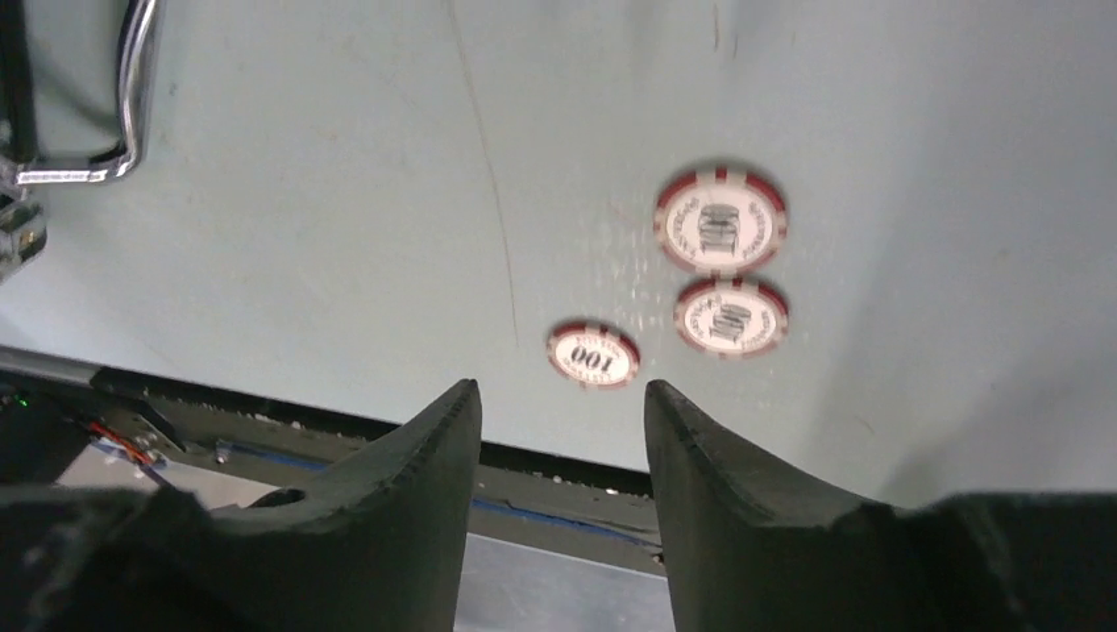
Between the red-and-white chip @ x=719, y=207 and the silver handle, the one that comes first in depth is the red-and-white chip.
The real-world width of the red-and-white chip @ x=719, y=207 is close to 1.5 inches.
